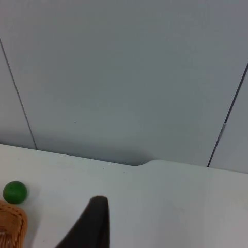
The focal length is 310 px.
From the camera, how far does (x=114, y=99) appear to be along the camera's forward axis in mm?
590

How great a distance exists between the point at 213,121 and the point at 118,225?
0.872 ft

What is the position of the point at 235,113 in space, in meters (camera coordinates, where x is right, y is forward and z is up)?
(0.196, 0.558, 0.018)

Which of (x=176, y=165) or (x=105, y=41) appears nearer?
(x=105, y=41)

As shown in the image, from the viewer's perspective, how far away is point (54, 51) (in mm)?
534

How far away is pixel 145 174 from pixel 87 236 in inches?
23.68

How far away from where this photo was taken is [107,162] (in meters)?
0.698

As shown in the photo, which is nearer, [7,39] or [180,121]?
[7,39]

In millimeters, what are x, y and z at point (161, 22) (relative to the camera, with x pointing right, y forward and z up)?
(54, 456, 144)

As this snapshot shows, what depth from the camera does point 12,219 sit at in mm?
539

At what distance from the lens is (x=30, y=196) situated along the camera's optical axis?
64.0cm

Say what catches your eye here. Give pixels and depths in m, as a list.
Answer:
- green ball (14, 192): 0.604 m
- grey wall (128, 77): 0.544 m

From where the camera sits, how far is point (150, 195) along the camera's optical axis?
2.109 feet

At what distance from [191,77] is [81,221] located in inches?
17.86

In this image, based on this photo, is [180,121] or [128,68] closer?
[128,68]

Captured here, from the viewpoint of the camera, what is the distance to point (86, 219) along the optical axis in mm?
93

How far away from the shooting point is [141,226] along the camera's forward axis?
1.958 ft

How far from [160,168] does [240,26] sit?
349mm
